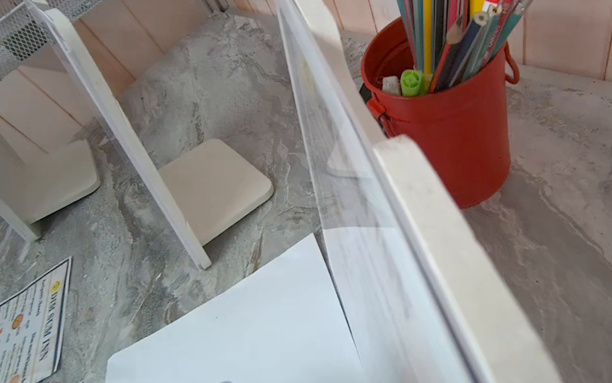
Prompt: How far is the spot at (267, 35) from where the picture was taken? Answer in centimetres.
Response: Looks like 62.4 centimetres.

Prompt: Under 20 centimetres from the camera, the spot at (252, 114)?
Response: no

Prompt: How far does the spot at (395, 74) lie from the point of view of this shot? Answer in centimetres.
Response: It's roughly 29.3 centimetres from the lens.

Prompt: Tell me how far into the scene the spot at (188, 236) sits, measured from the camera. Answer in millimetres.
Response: I'd estimate 359 millimetres.

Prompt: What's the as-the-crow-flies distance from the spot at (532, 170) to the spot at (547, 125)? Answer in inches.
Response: Roughly 1.8 inches in a straight line.

